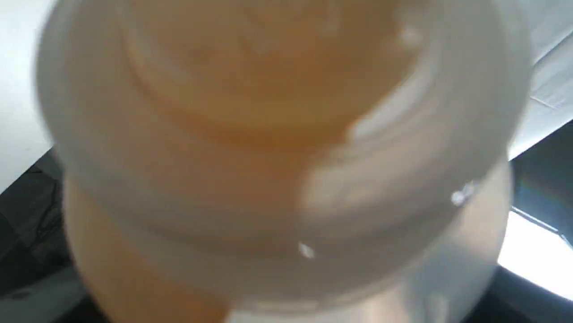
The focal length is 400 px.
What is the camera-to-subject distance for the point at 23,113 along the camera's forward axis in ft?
1.227

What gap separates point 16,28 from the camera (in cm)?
31.4

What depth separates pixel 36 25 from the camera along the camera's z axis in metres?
0.331

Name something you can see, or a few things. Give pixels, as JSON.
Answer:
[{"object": "bottle", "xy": [286, 148]}]

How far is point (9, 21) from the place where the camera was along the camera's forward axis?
0.303 m

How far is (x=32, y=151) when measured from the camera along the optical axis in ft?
1.372

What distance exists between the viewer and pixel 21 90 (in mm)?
356

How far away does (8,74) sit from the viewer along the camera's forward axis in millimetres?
332
